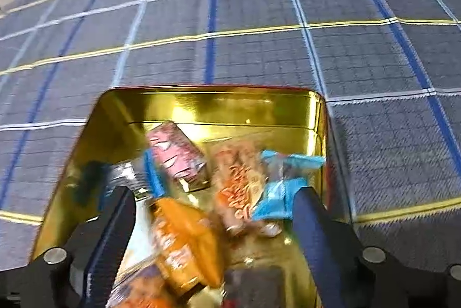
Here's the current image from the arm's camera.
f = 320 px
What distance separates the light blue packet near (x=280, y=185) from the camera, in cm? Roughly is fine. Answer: approximately 18 cm
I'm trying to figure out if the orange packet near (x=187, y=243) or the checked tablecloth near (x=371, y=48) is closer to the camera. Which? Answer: the orange packet
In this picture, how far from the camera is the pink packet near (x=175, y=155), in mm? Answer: approximately 219 mm
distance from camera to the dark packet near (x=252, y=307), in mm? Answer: approximately 150 mm
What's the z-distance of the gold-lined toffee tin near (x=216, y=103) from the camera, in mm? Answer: approximately 241 mm
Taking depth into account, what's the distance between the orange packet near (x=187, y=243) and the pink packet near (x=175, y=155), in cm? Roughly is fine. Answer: approximately 7 cm
